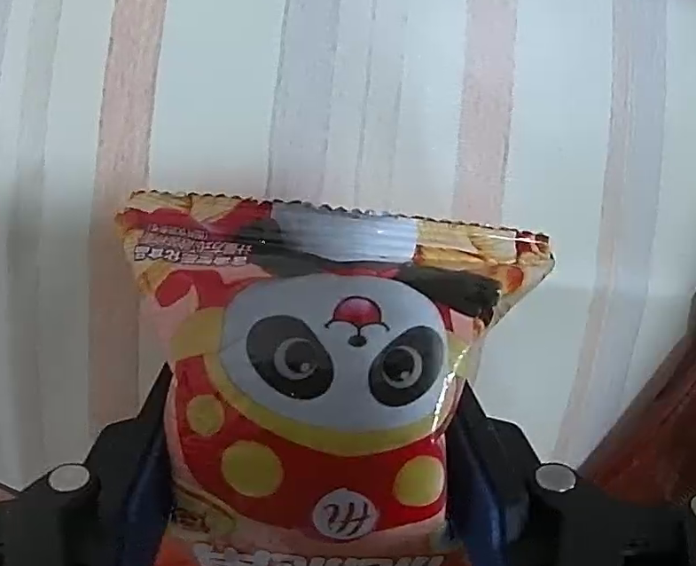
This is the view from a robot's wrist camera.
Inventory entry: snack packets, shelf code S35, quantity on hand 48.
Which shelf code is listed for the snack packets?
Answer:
Shelf code S35
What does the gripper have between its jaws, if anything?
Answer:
It has a shiny snack packet with a cartoon panda face printed on it.
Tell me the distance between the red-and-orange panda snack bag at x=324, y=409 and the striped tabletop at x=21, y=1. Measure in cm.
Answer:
13
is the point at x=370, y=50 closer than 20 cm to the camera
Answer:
yep
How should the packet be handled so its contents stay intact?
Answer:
Hold it gently by the sides without squeezing hard, since the soft packaging could burst or the contents could get crushed.
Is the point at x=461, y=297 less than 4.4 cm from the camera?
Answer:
nope
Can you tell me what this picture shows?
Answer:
A black gripper is closed around a colourful panda-printed snack packet, seen upside down against a pale striped surface.
